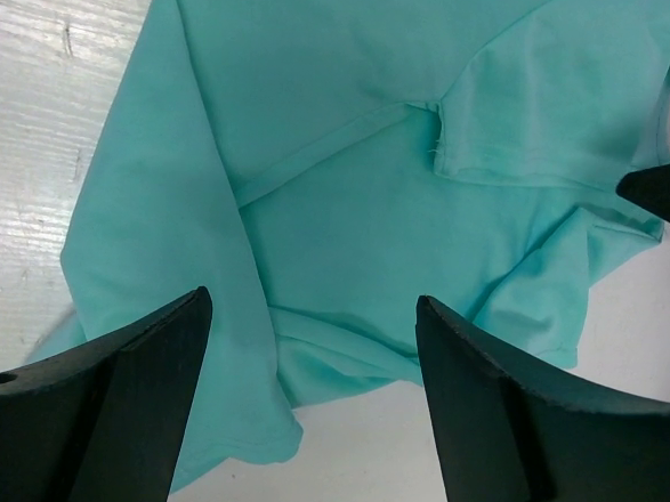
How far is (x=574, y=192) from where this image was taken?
318 mm

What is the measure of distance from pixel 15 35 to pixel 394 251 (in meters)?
0.22

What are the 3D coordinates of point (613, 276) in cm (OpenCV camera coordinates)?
(23.1, 2.1, 37.1)

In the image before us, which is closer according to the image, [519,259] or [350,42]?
[350,42]

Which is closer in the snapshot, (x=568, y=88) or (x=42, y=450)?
(x=42, y=450)

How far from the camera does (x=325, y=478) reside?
0.35 meters

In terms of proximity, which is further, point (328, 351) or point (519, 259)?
point (519, 259)

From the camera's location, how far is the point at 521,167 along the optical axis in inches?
11.26

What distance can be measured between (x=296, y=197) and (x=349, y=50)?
3.26 inches

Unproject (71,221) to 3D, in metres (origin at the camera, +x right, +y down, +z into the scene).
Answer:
(-0.126, -0.014, 0.209)

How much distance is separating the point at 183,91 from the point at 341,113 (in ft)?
0.27

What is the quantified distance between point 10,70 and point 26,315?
0.12 metres

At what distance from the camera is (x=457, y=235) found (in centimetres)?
30.0

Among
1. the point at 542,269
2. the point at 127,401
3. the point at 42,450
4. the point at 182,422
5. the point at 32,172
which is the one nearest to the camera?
the point at 42,450

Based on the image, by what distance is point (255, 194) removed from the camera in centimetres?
24.2

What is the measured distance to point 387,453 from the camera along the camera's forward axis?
14.30 inches

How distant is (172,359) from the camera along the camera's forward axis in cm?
11.6

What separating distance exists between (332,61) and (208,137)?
7.6 centimetres

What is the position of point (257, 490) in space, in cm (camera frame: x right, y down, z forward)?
(-5.8, 18.0, 33.3)

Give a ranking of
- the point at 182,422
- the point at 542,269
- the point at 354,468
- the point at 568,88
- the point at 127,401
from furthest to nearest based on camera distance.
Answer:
the point at 354,468 → the point at 542,269 → the point at 568,88 → the point at 182,422 → the point at 127,401

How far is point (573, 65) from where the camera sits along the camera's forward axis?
0.26 meters

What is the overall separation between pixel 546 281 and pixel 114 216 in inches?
10.98

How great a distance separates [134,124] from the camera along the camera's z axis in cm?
20.6
